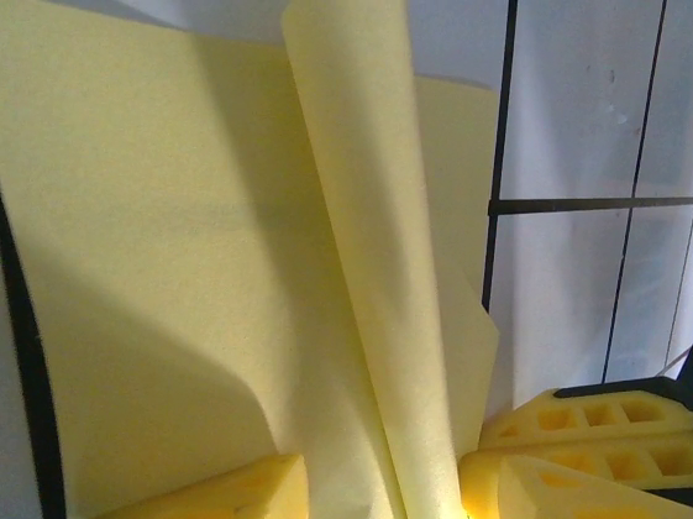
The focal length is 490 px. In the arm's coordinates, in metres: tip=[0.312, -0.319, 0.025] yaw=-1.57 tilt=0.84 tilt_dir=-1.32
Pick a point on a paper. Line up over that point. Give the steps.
Paper: at (163, 192)
Spot straight below the gripper: (343, 445)
Error right in the picture ≈ -0.031 m
Error up in the picture ≈ 0.054 m
Picture right, in the arm's axes = (cos(yaw), sin(yaw)) = (cos(-1.57), sin(-1.57)) = (0.001, -1.000)
Picture up, in the arm's axes = (-sin(yaw), cos(yaw)) = (1.000, 0.001)
Move = error right × picture right + error up × picture up = -0.031 × (0.001, -1.000) + 0.054 × (1.000, 0.001) = (0.054, 0.031) m
New position = tip + move = (0.312, -0.319) + (0.054, 0.031) = (0.366, -0.288) m
Distance to move = √(0.054² + 0.031²) = 0.062 m
Already lined up (within 0.02 m)? 0.062 ≥ 0.02, so no
